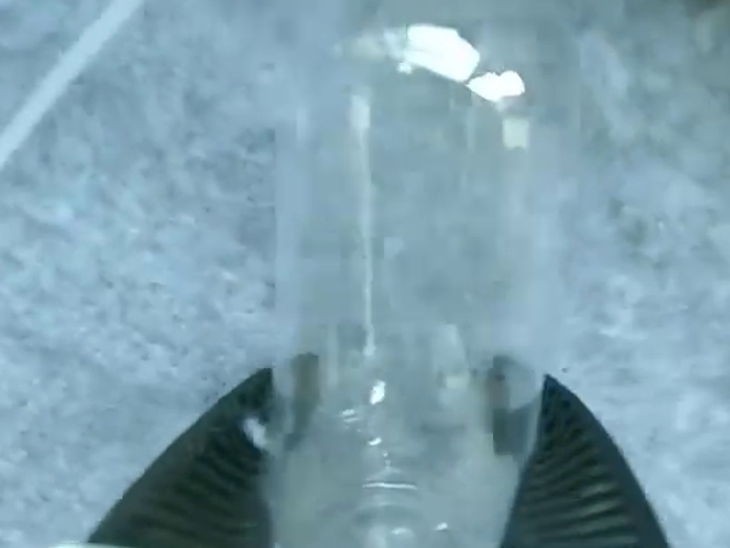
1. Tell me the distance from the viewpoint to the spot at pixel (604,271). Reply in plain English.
It's about 105 mm away.
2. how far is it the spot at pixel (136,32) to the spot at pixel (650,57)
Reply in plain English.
About 84 mm.
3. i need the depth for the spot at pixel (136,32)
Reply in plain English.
Looks like 105 mm.
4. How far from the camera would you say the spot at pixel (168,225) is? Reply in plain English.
114 mm or so.
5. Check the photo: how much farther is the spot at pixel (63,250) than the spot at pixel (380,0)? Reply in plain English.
Looks like 22 mm.
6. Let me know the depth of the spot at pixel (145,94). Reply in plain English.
I'd say 108 mm.
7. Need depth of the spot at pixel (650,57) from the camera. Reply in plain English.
It's 94 mm away.
